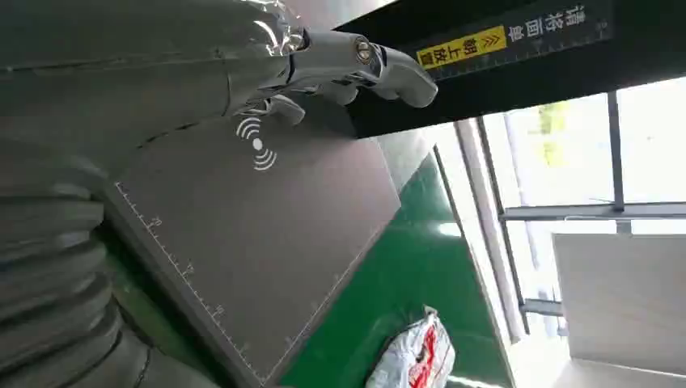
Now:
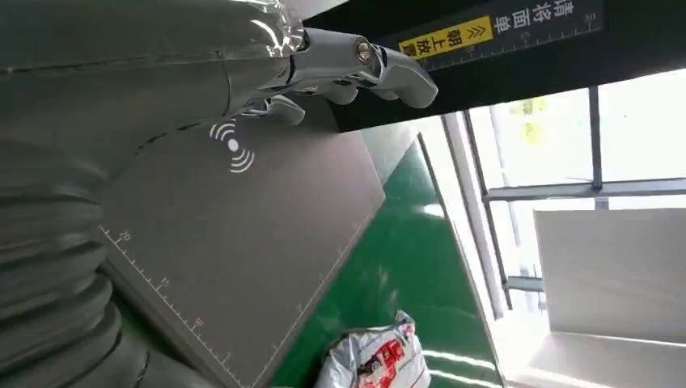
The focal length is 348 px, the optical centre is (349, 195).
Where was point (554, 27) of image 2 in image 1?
[566, 36]
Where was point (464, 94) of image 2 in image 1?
[477, 101]
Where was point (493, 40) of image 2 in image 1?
[507, 48]
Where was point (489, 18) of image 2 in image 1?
[503, 28]
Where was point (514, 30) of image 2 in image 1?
[528, 39]
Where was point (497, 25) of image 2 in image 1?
[511, 34]
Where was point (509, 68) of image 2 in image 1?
[522, 75]
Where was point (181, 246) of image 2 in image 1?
[206, 234]
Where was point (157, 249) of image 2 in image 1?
[184, 235]
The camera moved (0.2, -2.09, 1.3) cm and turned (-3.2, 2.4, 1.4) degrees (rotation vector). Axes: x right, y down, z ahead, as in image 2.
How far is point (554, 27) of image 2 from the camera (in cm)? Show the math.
Same point in image 1: (566, 36)
Lens distortion: small
Without the rotation = (566, 36) rotated by (3.2, -2.4, -1.4) degrees = (548, 11)
Disparity in y = 11 - 27 = -16 px
Pixels from centre = 11 - 195 = -184 px
Depth = (focal length * move down - pixels from centre * move ahead) / disparity = (348 * (-2.09) - (-184) * 1.3) / (-16) = (-727.32 - (-239.2)) / (-16) = -488.12 / (-16) = 30.5 cm
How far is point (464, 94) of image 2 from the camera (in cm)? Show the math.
Same point in image 1: (477, 101)
Lens distortion: small
Without the rotation = (477, 101) rotated by (3.2, -2.4, -1.4) degrees = (460, 78)
Disparity in y = 78 - 94 = -16 px
Pixels from centre = 78 - 195 = -117 px
Depth = (focal length * move down - pixels from centre * move ahead) / disparity = (348 * (-2.09) - (-117) * 1.3) / (-16) = (-727.32 - (-152.1)) / (-16) = -575.22 / (-16) = 36.0 cm
